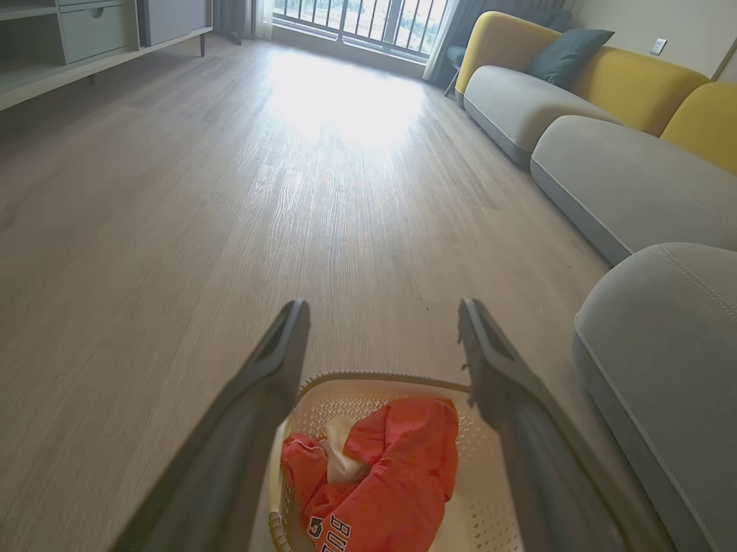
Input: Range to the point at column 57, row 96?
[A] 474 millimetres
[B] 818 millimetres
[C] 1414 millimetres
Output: C
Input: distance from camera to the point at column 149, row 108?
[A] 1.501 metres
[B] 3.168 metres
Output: A
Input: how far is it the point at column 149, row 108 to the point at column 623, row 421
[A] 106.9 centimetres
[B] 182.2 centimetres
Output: B
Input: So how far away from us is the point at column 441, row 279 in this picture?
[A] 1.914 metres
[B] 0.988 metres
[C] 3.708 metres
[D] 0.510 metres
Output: B
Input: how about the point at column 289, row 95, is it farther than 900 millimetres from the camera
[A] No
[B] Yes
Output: B
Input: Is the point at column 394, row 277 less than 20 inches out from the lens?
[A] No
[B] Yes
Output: A
